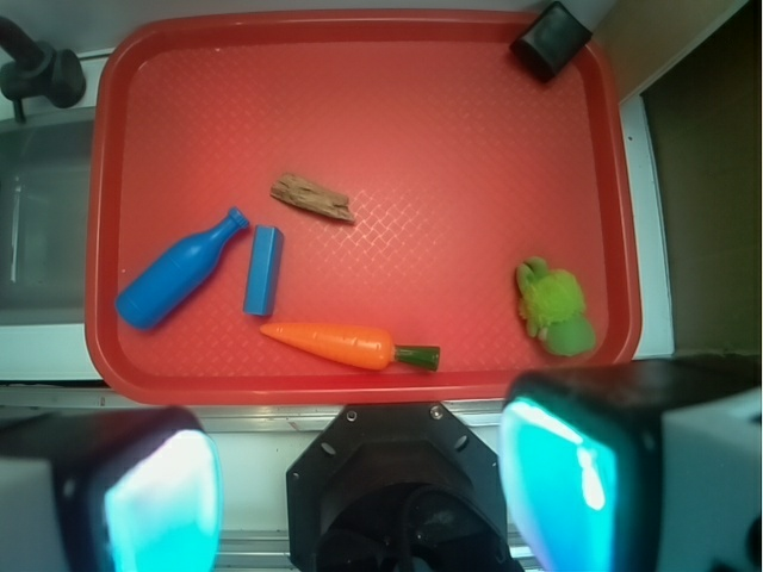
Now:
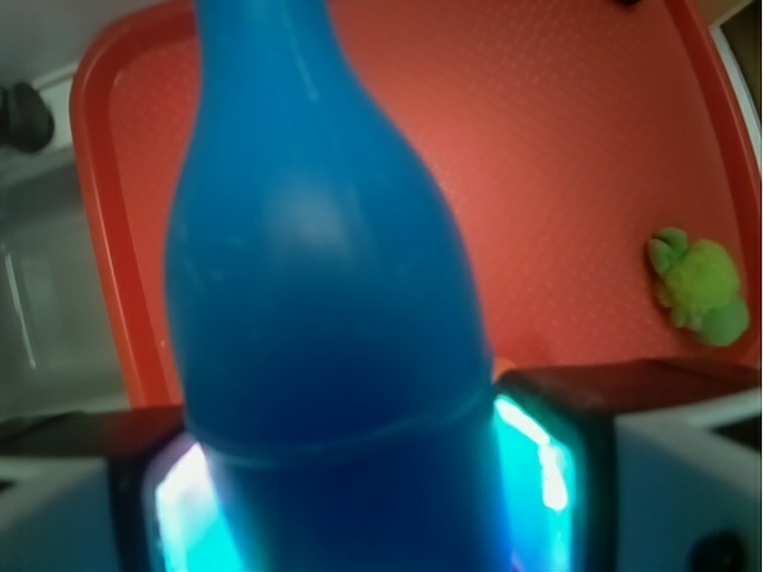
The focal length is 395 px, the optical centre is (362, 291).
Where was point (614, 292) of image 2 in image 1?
[484, 300]
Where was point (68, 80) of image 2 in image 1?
[104, 58]
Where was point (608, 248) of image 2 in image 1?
[485, 265]
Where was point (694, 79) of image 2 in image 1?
[585, 148]
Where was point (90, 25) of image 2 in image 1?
[131, 22]
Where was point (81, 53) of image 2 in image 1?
[119, 40]
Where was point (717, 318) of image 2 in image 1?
[559, 330]
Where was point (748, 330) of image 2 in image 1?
[600, 356]
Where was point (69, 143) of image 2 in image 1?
[93, 106]
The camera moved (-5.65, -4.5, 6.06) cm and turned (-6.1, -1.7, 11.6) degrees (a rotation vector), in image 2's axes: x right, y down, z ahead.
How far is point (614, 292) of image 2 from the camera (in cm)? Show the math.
Same point in image 1: (484, 300)
Lens distortion: too large to triangulate
Estimated depth ≈ 23.6 cm
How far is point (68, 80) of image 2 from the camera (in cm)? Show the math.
Same point in image 1: (104, 58)
Lens distortion: too large to triangulate
Estimated depth ≈ 25.1 cm
